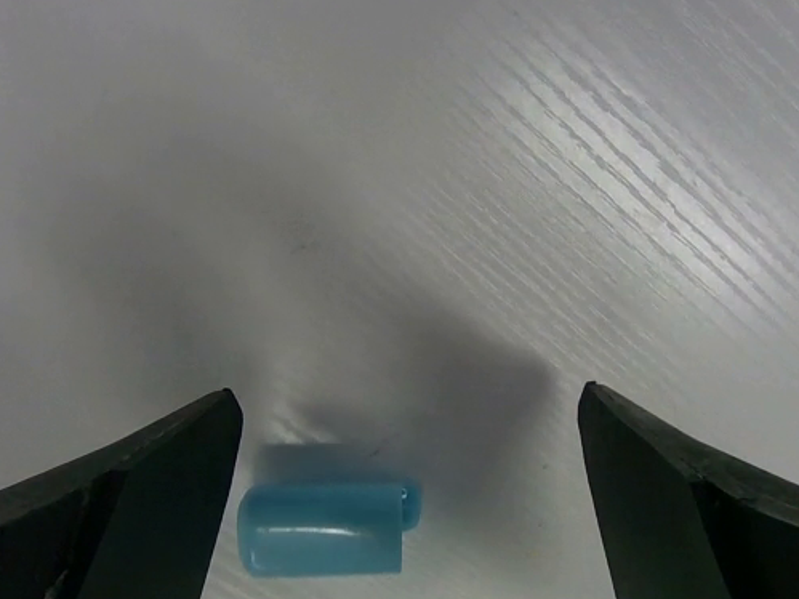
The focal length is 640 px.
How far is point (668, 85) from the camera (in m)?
0.150
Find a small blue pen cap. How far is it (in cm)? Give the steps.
Location: (301, 530)
Opposite edges: (237, 530), (404, 530)
Size in pixels = 404 - 237 = 167 px
Real size: about 4.1 cm
Distance = focal length * real size / size in pixels = 640 * 4.1 / 167 = 15.7 cm
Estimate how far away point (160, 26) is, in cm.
13.7
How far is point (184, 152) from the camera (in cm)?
14.4
